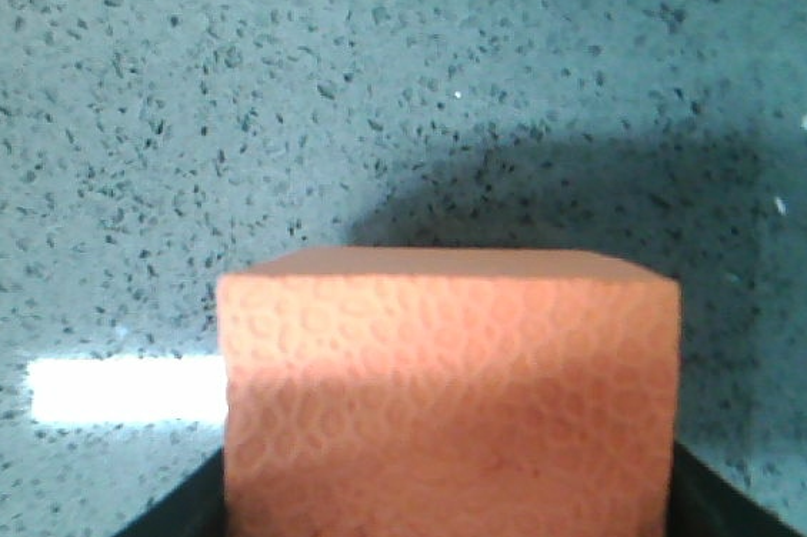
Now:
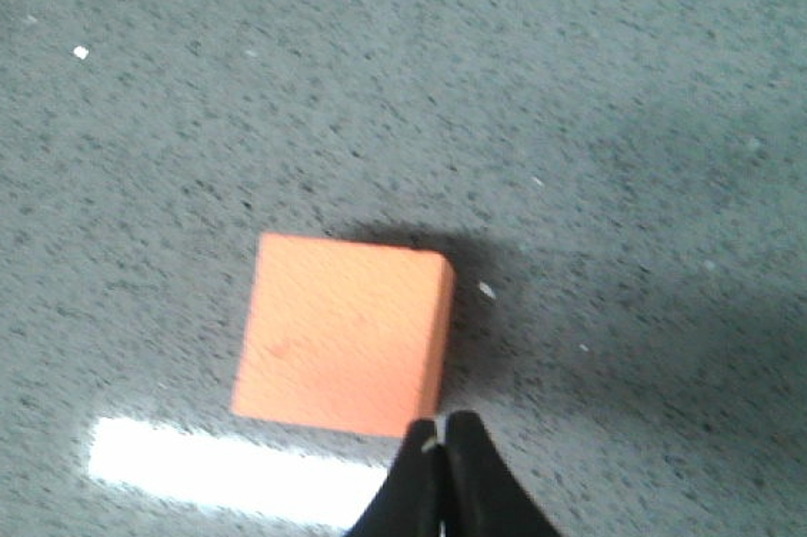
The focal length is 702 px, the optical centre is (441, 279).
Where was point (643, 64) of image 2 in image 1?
out of view
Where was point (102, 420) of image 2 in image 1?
out of view
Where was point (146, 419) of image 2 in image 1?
out of view
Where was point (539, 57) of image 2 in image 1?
out of view
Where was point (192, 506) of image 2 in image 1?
out of view
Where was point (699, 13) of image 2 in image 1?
out of view
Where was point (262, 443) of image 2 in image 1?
out of view
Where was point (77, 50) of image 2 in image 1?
out of view
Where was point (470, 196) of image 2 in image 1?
out of view
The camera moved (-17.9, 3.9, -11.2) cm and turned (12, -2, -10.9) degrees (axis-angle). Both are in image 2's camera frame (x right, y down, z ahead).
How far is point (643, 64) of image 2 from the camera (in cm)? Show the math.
Match in image 1: out of view, so can't triangulate
Depth: about 28.7 cm
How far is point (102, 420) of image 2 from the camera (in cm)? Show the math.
Match in image 1: out of view, so can't triangulate
Depth: about 28.9 cm
